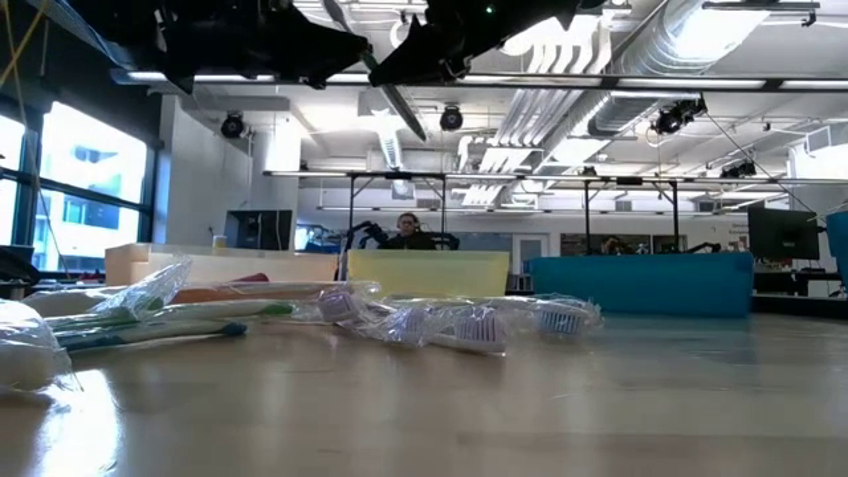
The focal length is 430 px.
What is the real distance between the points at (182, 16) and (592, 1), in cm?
43.6
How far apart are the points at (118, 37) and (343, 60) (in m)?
0.214
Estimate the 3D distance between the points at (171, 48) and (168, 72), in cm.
2.4
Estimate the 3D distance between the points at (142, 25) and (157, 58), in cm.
4.3
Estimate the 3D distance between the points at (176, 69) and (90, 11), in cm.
8.1
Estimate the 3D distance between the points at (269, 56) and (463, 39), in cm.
17.3
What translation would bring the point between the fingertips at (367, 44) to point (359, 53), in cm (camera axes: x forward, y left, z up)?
1.3, 1.0, -0.4
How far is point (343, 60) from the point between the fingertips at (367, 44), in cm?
3.5
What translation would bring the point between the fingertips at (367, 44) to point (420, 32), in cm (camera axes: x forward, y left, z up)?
-3.3, -5.6, -0.3
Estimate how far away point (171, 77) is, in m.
0.451
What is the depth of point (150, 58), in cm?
45.7
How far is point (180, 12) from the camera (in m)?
0.462
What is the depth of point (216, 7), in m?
0.467
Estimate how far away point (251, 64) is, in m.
0.451
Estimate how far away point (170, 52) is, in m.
0.449
